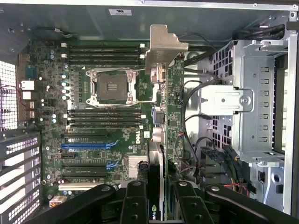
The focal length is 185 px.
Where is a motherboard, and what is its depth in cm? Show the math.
Position in the image: (93, 121)
Edge pixels: (35, 123), (181, 123)
Apparent size = 181 - 35 = 146 px
Real size ≈ 28.9 cm
Depth = focal length × real size / apparent size = 185 × 28.9 / 146 = 36.6 cm
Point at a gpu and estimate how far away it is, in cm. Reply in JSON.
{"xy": [154, 170], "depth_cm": 13.4}
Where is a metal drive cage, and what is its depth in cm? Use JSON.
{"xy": [262, 107], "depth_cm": 29.8}
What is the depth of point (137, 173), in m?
0.367
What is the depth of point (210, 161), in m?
0.305
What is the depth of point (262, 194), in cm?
28.1
